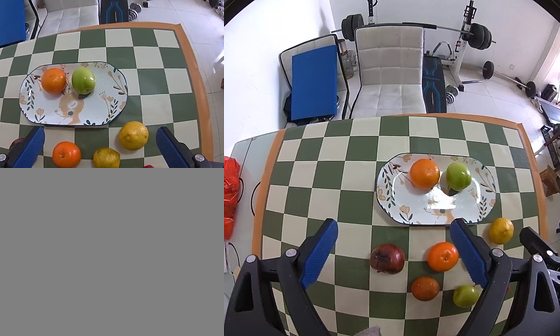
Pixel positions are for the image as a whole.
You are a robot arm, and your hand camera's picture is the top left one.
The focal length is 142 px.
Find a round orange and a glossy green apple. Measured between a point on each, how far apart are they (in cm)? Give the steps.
Round orange: pixel (53, 81), depth ≈ 31.2 cm
Glossy green apple: pixel (84, 80), depth ≈ 30.6 cm
Offset in the image plane ≈ 7.2 cm
Depth offset = 31.2 - 30.6 = 0.6 cm
Distance = √(offset in the image plane² + depth offset²) = √(7.2² + 0.6²) = 7.2 cm
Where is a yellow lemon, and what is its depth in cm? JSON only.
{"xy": [133, 135], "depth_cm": 24.9}
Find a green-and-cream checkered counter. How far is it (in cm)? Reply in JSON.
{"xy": [158, 78], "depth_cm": 35.4}
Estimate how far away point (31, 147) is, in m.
0.085
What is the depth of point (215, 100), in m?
1.006
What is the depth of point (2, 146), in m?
0.311
